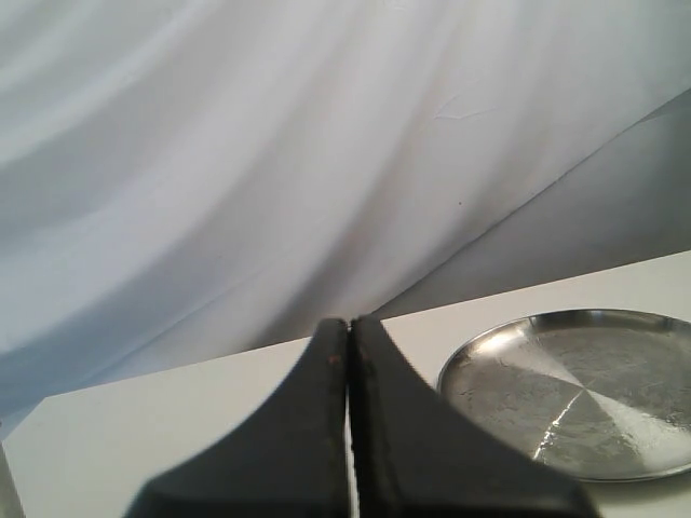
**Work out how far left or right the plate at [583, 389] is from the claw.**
Roughly 6.1in right for the plate at [583, 389].

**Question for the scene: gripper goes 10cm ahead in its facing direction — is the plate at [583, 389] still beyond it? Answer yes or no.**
Yes.

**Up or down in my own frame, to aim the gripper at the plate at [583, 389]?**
Move down.

